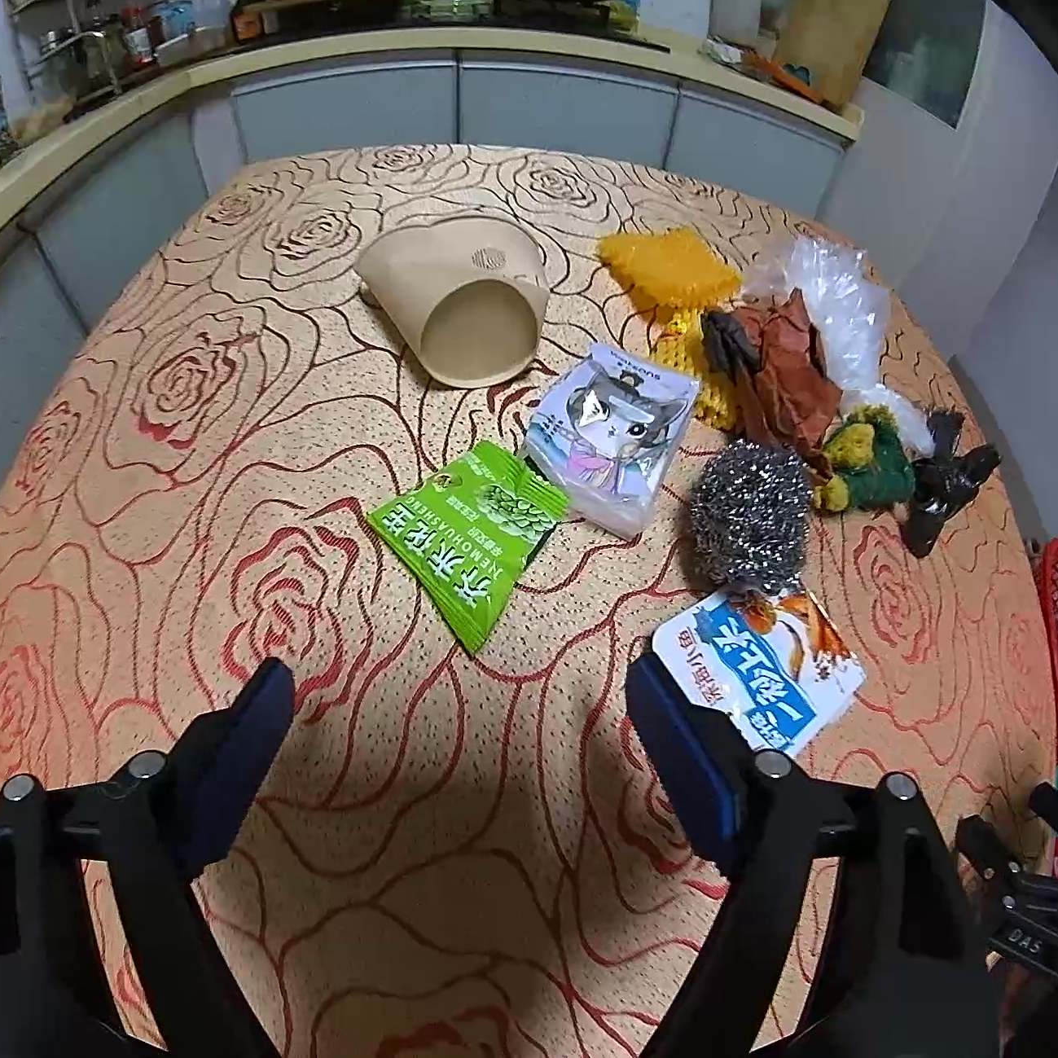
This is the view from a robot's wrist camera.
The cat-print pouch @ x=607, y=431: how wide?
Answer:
roughly 5.2 centimetres
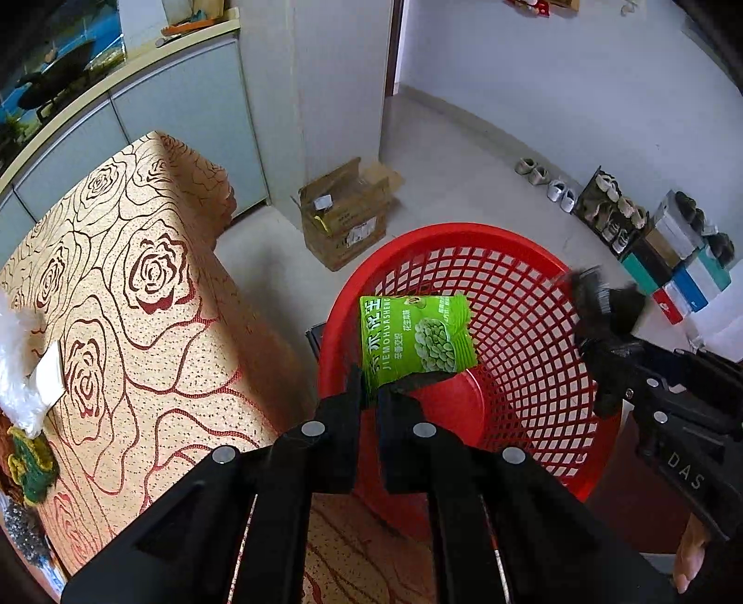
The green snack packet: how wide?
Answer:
roughly 4.7 centimetres
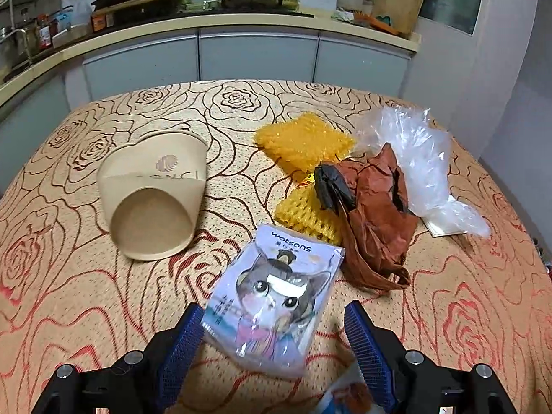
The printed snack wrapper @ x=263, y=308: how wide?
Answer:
roughly 5.2 centimetres
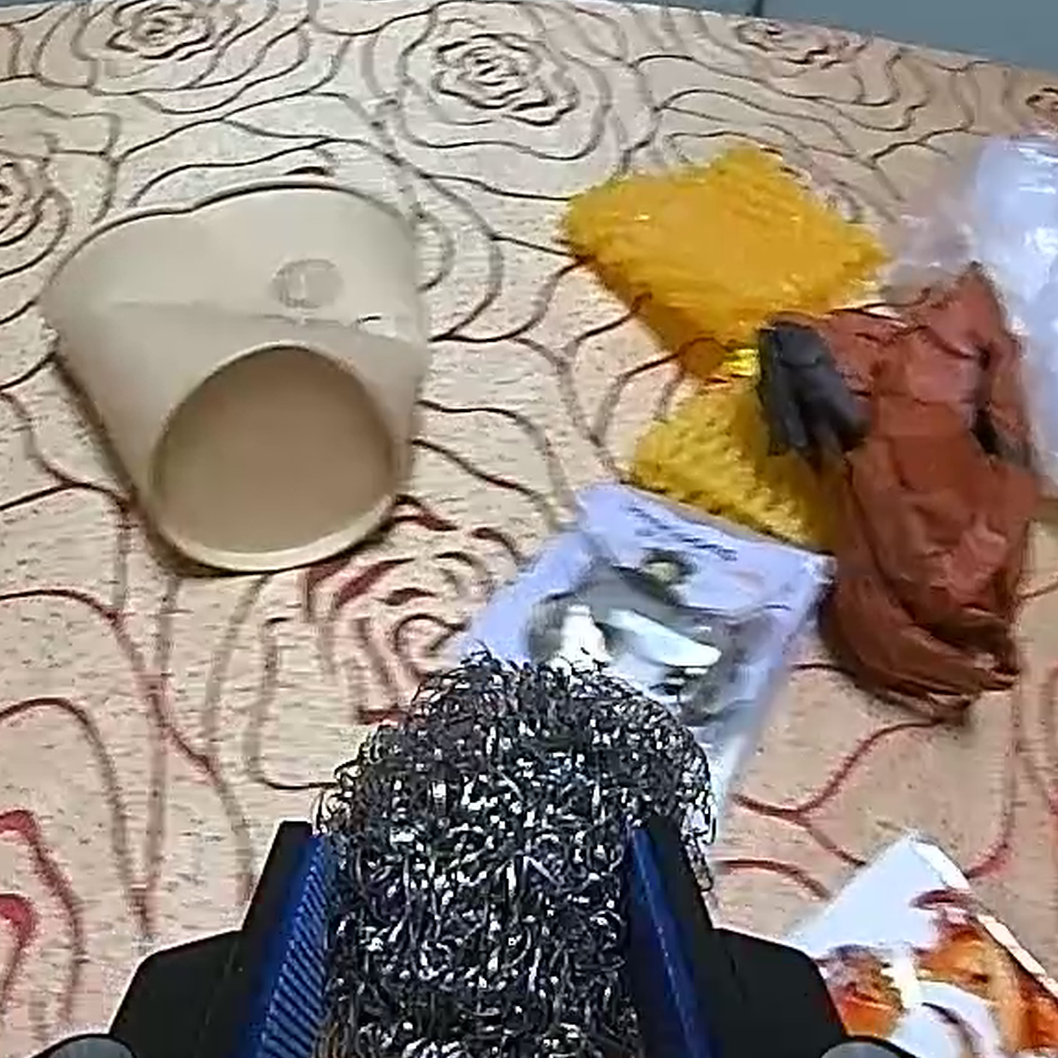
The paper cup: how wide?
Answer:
roughly 7.0 centimetres
